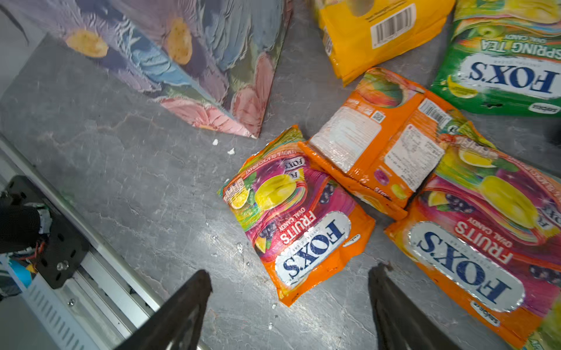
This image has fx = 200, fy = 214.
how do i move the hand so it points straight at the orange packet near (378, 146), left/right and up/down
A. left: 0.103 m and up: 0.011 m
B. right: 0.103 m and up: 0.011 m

B

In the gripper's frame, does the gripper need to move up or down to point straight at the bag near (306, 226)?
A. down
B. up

A

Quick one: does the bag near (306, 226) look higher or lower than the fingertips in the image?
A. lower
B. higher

B

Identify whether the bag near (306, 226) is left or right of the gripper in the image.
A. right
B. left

A

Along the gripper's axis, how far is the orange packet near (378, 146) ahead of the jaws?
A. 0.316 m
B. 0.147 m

B

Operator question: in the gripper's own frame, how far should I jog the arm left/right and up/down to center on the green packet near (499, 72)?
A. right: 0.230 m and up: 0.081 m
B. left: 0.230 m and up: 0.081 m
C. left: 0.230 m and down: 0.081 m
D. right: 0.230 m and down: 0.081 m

A

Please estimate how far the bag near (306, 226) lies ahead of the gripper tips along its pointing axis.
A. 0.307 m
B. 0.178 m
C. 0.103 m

C

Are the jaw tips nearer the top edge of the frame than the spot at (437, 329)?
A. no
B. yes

B

